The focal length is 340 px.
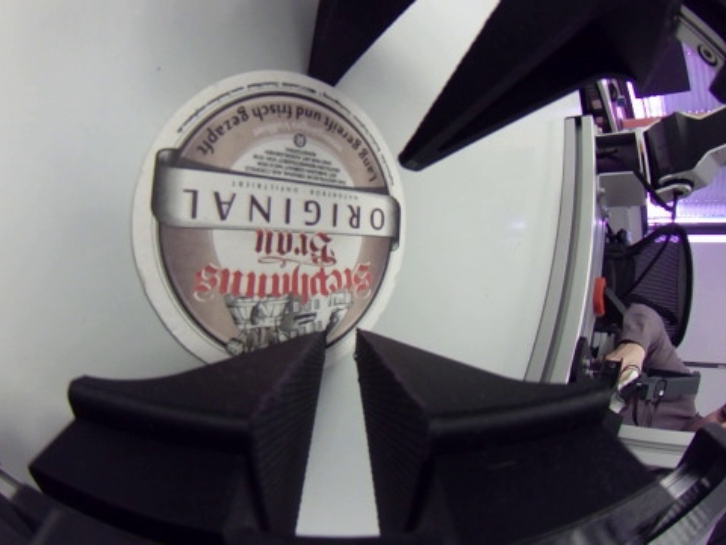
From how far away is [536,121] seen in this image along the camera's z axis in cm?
26.9

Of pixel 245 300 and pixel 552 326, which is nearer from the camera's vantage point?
pixel 245 300

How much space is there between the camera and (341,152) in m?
0.120

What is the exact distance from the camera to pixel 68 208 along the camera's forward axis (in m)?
0.064

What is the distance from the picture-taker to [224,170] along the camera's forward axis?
11.7 centimetres

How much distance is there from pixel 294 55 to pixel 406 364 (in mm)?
110

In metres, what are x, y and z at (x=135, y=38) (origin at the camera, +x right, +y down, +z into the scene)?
(-0.067, -0.069, 0.068)

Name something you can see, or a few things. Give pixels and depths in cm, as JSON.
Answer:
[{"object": "coaster", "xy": [271, 212], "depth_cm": 12.6}]

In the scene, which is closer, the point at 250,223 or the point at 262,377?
the point at 262,377

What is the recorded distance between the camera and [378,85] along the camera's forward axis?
0.135 m

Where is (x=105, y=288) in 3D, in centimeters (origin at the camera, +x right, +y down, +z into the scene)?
(-6.8, 0.6, 7.3)

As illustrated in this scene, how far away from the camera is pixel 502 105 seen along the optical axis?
0.080 m

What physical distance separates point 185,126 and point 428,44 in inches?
5.68

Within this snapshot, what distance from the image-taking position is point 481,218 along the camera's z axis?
19.4 cm

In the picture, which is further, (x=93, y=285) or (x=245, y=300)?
(x=245, y=300)

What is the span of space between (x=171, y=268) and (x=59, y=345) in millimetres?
41

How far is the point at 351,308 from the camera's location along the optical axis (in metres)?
0.155

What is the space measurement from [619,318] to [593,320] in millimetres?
49
